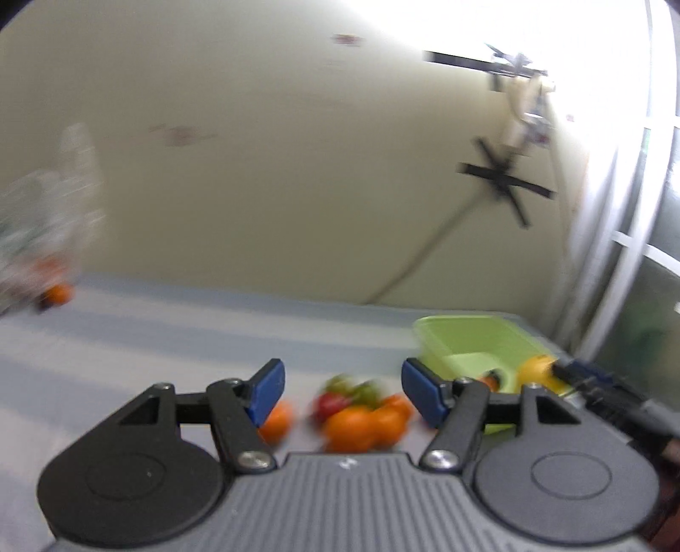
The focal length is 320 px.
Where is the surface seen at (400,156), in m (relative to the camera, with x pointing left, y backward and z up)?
(-0.077, -0.433, 0.201)

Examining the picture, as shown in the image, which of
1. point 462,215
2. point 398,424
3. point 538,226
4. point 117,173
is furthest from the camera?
point 538,226

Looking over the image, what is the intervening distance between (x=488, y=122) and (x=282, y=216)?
14.55 inches

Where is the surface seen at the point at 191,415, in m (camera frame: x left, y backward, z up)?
(0.050, -0.087, -0.039)

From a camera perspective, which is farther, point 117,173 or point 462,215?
point 462,215

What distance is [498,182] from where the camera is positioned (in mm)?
479

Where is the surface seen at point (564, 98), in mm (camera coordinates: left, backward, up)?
(-433, -430, 387)

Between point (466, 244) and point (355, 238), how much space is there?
0.20m

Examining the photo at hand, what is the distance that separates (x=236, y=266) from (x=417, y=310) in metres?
0.31

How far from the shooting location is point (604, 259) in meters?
0.52

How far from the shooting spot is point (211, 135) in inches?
14.11

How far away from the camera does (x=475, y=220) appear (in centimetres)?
51.3

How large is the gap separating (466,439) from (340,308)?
0.43 metres

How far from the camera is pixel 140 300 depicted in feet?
1.20

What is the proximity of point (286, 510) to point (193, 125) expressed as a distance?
443 mm

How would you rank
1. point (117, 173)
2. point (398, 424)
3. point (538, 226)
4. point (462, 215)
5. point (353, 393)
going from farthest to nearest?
point (538, 226)
point (462, 215)
point (117, 173)
point (353, 393)
point (398, 424)

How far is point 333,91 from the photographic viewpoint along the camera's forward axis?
0.37m

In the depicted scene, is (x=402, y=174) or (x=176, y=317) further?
(x=402, y=174)

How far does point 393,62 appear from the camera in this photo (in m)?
0.36

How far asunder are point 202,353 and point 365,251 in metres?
0.29

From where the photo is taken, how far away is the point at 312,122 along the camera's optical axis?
0.38m

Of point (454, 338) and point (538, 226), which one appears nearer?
point (454, 338)

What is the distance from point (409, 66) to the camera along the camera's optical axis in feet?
1.21
